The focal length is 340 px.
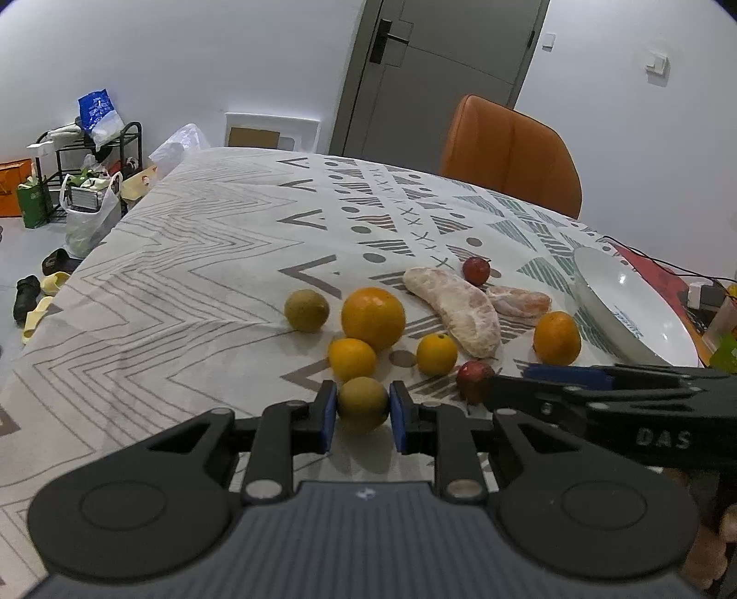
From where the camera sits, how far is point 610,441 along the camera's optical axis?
87 millimetres

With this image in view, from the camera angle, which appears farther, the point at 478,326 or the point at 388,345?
the point at 478,326

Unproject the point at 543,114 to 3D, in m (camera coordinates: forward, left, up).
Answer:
(1.275, -0.845, 0.912)

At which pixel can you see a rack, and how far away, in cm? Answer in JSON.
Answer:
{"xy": [135, 134], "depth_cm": 123.0}

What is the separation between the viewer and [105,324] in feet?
0.53

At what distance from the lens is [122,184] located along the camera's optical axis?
118.6cm

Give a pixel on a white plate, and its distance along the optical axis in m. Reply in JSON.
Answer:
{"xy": [630, 304], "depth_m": 0.346}

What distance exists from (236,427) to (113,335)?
5.08 inches

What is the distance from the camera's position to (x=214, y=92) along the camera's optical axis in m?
1.26

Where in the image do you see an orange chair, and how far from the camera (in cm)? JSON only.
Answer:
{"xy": [511, 152], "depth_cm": 76.7}

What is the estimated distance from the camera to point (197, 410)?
144 mm

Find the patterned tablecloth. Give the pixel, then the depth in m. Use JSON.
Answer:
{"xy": [193, 258], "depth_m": 0.224}

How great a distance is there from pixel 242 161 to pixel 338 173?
0.415 feet

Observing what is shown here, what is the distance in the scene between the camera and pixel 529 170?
0.79 m

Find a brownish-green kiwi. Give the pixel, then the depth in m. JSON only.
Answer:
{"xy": [362, 403], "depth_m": 0.130}

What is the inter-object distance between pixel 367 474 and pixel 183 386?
0.10 m

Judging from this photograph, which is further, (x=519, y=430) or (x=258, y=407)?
(x=258, y=407)

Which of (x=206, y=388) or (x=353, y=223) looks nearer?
(x=206, y=388)

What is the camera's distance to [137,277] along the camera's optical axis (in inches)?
7.70

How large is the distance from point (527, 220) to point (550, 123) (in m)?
1.23

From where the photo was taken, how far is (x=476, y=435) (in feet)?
0.30

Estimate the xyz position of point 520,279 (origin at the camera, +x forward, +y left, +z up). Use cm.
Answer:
(31.7, -15.5, 2.8)
